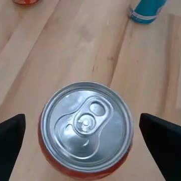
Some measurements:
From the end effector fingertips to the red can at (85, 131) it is 1.7cm.
